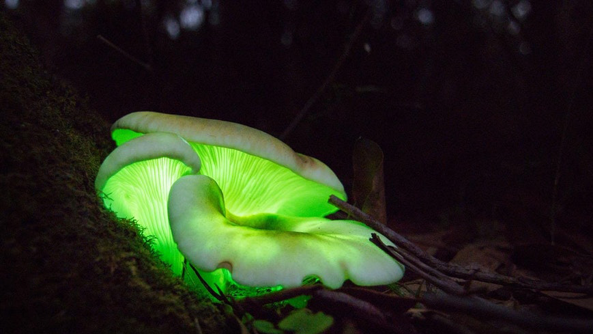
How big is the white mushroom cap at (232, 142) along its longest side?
Approx. 15.6 cm
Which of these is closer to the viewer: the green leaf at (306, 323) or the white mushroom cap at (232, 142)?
The green leaf
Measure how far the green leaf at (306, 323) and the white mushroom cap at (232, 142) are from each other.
Approx. 12.8 cm
